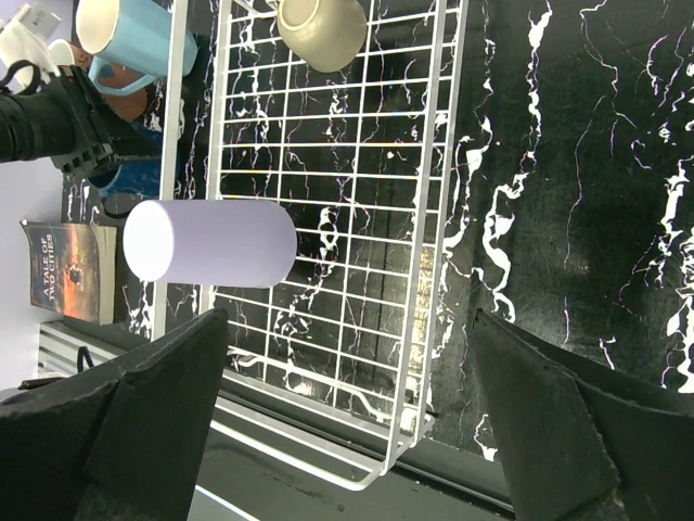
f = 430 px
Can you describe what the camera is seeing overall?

A white wire rack stands over a black surface with white veins, with a pale purple cylinder lying across it and a beige cup near the top. Several mugs, a paperback book and part of a black robotic device are on the left. Two dark gripper fingers reach in from the bottom corners.

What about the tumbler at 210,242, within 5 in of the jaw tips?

no

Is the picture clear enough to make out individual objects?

Yes, the main objects are clear enough to make out, and light glints off the shiny dark surface.

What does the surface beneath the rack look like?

It is black with irregular white veins, like marble.

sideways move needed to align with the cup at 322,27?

left: 0.8 in

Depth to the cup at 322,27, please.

about 13.1 in

